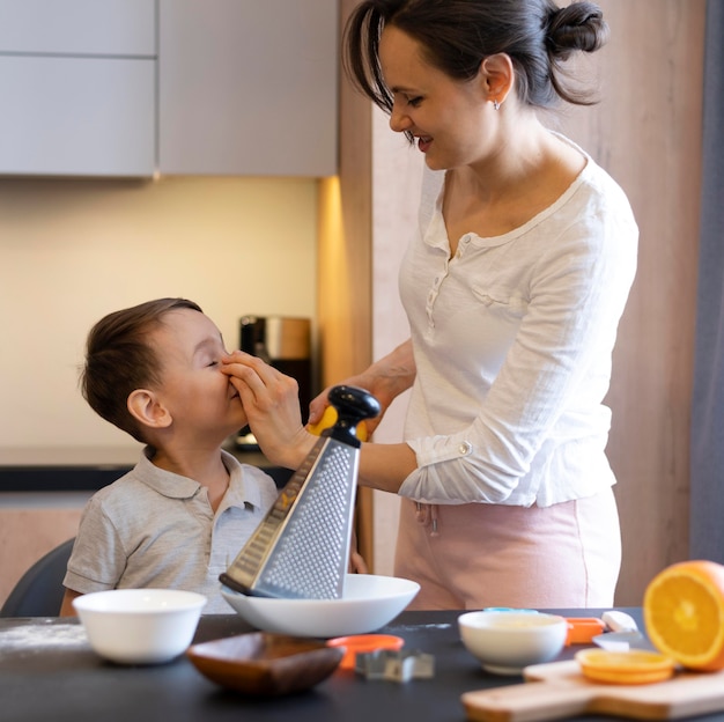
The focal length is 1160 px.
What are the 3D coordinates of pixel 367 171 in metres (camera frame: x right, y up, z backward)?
(0.01, 0.39, -2.41)

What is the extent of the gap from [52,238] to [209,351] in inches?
70.9

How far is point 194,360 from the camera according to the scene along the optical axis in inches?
61.3

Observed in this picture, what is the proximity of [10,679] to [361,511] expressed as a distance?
164 cm

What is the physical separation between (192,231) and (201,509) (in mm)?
1892

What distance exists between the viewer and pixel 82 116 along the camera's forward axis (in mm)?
2842

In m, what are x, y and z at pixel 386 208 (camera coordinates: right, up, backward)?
(0.05, 0.31, -2.35)

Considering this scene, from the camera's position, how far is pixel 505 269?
144 cm

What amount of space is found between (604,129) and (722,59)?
0.87 ft

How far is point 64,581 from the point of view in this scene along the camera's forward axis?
4.66ft

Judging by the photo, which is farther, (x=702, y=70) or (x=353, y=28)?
(x=702, y=70)

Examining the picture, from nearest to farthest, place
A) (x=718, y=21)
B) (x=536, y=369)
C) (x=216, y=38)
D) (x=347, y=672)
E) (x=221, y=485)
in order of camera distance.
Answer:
(x=347, y=672)
(x=536, y=369)
(x=221, y=485)
(x=718, y=21)
(x=216, y=38)

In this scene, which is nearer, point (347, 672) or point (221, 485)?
point (347, 672)

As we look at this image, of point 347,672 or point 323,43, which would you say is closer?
point 347,672

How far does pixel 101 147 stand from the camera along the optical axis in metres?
2.86

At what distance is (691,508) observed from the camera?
2.36 m

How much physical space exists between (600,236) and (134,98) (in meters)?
1.78

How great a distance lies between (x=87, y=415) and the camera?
3.24 m

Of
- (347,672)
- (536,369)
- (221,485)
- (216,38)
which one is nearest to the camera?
(347,672)

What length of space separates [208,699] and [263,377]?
64 centimetres

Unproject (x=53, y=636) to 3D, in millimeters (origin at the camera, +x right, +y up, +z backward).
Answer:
(-282, -252, -1061)

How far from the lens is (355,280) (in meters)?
2.59

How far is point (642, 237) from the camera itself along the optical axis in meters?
2.41
